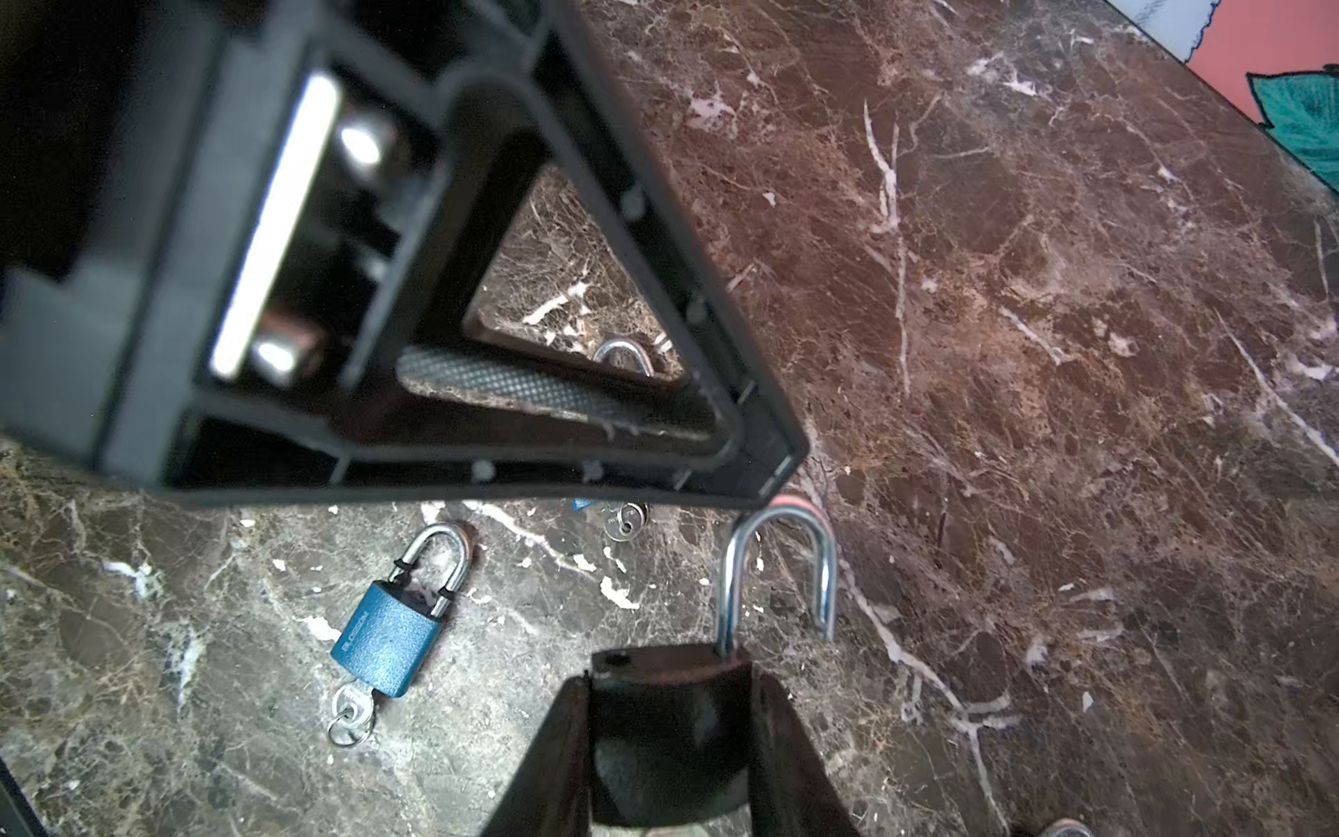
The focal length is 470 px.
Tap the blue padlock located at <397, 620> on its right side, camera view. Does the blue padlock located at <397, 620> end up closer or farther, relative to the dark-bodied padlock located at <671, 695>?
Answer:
Farther
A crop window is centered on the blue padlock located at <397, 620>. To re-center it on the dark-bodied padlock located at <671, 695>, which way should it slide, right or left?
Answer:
Right
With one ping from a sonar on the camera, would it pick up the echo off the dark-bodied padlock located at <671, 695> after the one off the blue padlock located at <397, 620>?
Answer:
No
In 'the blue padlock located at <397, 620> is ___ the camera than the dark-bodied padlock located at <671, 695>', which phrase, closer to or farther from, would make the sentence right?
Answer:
Farther from
